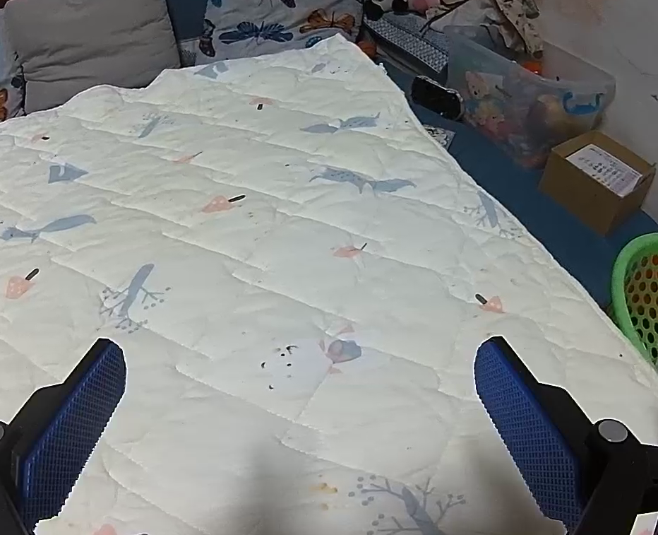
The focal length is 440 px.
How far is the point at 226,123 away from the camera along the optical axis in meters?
0.454

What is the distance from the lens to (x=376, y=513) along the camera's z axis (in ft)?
0.615

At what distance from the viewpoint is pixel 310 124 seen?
454 mm

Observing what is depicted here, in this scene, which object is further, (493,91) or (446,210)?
(493,91)

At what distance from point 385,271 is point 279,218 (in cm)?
9.6

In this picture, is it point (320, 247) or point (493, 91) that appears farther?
point (493, 91)

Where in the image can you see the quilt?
(186,249)

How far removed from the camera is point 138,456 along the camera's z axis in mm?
199

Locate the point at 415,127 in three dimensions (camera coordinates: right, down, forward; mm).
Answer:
(97, -151, 453)

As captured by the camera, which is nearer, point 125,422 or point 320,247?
point 125,422

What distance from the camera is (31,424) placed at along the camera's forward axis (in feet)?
0.221

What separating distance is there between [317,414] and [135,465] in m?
0.101

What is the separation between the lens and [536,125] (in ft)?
2.961

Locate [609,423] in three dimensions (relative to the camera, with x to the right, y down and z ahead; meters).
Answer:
(0.058, 0.033, 0.072)

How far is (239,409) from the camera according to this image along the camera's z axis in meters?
0.226

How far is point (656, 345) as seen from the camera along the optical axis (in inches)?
18.33

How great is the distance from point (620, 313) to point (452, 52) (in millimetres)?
977

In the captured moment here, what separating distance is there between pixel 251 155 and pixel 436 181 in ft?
0.581
